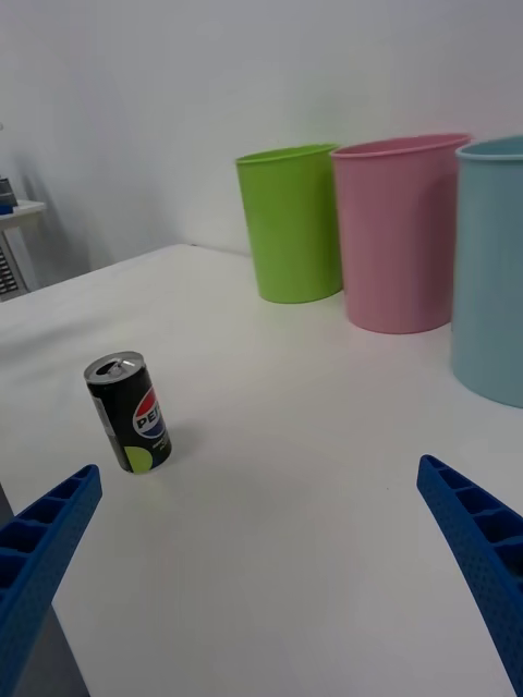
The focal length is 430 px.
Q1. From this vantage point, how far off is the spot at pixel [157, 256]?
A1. 109.1 centimeters

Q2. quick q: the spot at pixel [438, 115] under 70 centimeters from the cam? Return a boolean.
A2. true

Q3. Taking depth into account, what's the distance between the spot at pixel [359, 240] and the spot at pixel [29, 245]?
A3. 256.4 centimeters

